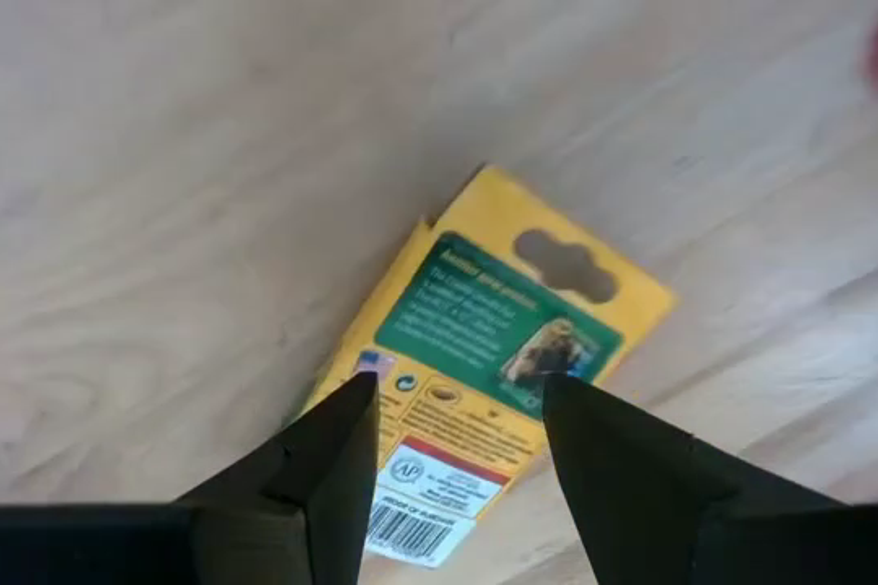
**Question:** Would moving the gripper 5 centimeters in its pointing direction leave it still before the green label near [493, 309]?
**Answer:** no

